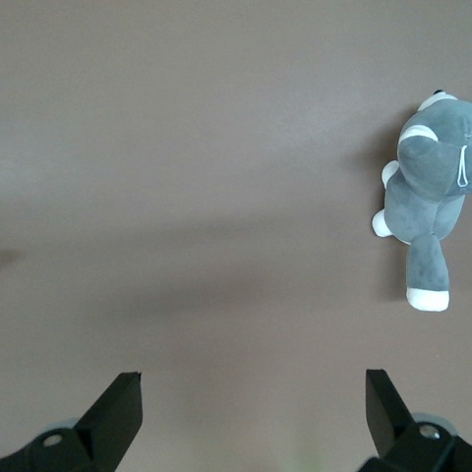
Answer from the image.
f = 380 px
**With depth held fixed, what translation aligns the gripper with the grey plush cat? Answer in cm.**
right 20.4 / up 13.0

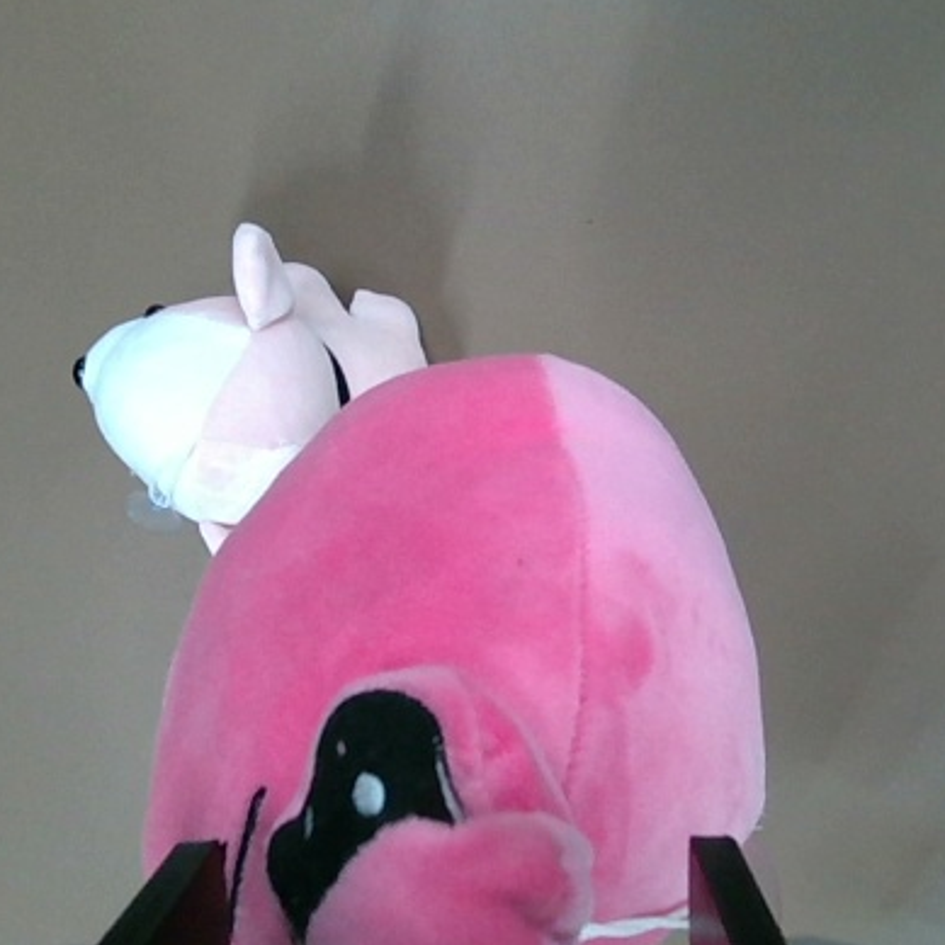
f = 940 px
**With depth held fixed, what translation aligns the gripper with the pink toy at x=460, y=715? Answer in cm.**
right 0.2 / up 3.5

